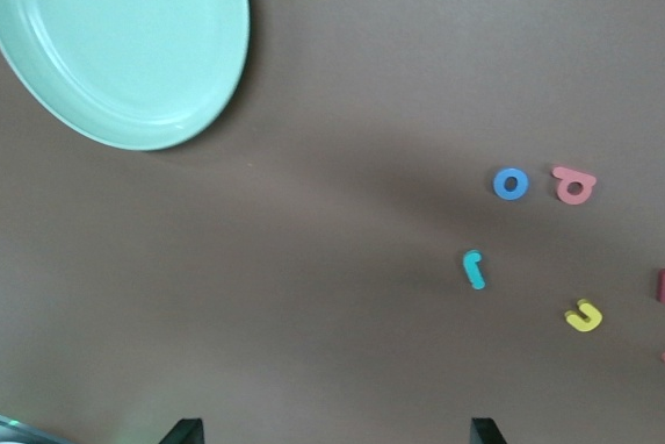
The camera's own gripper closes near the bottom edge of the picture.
- Aim at the green plate seen at (125, 48) image vertical direction: up
- forward reach from the fingertips to the green plate seen at (125, 48): 19.2 cm
- left or right from the fingertips to the green plate seen at (125, 48): left
